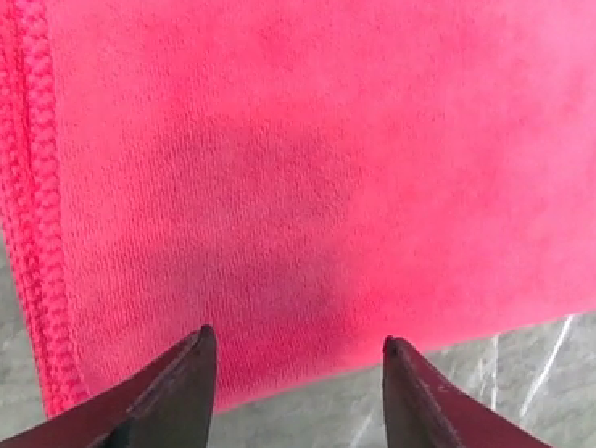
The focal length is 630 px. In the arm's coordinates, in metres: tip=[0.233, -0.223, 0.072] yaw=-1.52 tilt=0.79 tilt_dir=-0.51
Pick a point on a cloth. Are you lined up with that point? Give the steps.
Cloth: at (316, 120)
Where the gripper would land if lowered vertically: (228, 297)
Gap right in the picture ≈ 0.029 m
Gap up in the picture ≈ 0.053 m
Picture right, in the arm's axes = (cos(yaw), sin(yaw)) = (cos(-1.52), sin(-1.52)) = (0.051, -0.999)
Picture up, in the arm's axes = (-sin(yaw), cos(yaw)) = (0.999, 0.051)
Move = gap right · picture right + gap up · picture up = 0.029 · (0.051, -0.999) + 0.053 · (0.999, 0.051) = (0.054, -0.026) m
Target = tip + move = (0.233, -0.223) + (0.054, -0.026) = (0.287, -0.249) m
Length of the move = √(0.054² + (-0.026)²) = 0.060 m
Lined up (within 0.02 m)? 0.060 ≥ 0.02, so no
